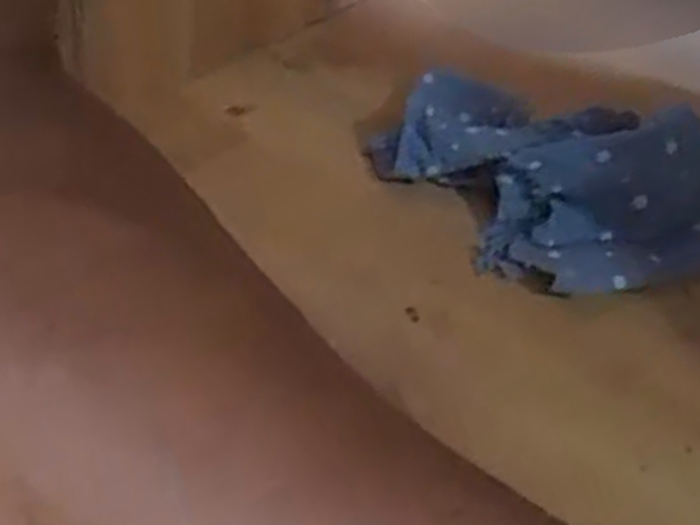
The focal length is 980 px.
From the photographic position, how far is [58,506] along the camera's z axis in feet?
0.507

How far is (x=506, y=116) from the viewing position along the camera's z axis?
0.542 meters

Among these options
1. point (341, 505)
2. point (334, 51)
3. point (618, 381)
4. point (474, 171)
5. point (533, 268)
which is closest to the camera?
point (341, 505)

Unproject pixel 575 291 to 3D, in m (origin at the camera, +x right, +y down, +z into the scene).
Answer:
(0.105, 0.014, 0.459)

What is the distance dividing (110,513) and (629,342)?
1.038 ft

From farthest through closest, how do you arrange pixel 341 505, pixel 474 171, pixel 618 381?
pixel 474 171 → pixel 618 381 → pixel 341 505

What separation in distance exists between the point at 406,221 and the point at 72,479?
0.374 meters

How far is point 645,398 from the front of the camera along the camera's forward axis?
0.415 m

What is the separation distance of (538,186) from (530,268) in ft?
0.146

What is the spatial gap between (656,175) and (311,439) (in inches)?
14.80

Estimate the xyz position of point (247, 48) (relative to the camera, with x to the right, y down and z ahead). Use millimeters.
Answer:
(-63, -131, 605)

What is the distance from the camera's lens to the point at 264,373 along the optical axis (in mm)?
152

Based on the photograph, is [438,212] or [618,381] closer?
[618,381]

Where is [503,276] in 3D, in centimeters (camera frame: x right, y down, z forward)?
(7.4, 0.7, 47.6)

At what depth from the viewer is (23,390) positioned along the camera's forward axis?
0.514 feet

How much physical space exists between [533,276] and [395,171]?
0.097 metres

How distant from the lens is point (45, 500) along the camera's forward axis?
0.155 meters

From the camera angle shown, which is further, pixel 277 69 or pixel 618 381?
pixel 277 69

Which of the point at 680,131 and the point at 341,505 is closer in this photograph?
the point at 341,505

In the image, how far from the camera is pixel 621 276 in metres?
0.464

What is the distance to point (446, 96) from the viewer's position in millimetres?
557

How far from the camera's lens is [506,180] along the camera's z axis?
1.623ft

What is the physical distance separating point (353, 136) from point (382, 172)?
0.176 ft
